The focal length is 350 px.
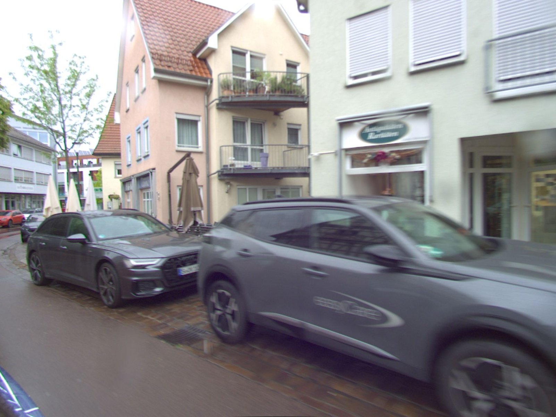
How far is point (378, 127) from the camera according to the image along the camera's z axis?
710 cm

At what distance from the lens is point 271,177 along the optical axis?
45.9ft

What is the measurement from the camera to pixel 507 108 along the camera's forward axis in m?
5.91

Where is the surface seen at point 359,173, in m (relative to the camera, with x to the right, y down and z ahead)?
(1.75, -0.74, 7.47)

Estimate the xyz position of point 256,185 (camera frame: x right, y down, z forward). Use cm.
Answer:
(-90, -96, 1479)

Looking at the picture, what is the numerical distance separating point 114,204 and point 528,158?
2739 cm

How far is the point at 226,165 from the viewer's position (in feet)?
45.8

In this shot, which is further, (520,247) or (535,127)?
(535,127)

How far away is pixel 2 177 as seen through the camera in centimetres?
3586

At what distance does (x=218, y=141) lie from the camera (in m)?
13.8

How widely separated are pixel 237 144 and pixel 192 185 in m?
3.56

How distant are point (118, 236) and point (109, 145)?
83.2 feet

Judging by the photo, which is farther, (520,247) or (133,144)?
(133,144)

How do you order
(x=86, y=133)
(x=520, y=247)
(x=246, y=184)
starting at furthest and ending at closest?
(x=246, y=184) > (x=86, y=133) > (x=520, y=247)

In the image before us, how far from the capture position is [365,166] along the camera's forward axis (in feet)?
24.5

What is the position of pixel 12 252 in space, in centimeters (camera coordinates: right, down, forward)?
(-1069, 172, 1396)

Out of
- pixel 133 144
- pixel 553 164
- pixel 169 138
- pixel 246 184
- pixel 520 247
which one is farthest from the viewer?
pixel 133 144

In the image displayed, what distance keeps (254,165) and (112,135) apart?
21.0 m

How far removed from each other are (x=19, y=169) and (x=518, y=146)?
4653 cm

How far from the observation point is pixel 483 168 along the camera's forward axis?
7632mm

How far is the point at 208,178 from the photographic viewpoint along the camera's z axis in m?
14.2

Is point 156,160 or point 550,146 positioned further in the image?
point 156,160

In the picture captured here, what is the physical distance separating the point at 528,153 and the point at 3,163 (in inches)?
1742
